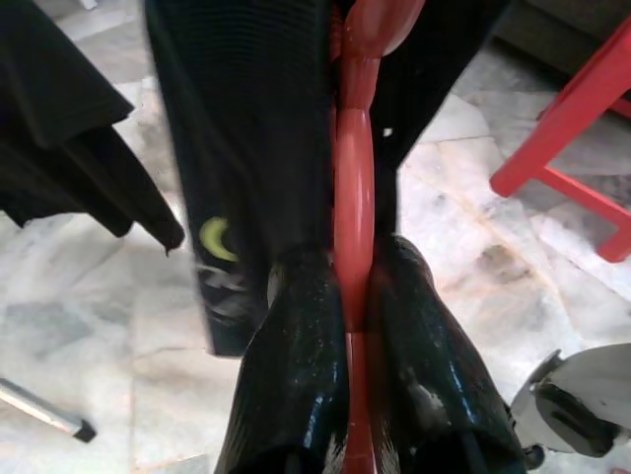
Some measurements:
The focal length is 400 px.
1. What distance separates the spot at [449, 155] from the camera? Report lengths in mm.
1050 mm
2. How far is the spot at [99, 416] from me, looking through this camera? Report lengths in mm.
749 mm
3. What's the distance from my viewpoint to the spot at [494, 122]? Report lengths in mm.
1105 mm
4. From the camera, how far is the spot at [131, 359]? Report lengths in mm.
796 mm
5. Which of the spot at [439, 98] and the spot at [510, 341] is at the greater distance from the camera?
the spot at [510, 341]
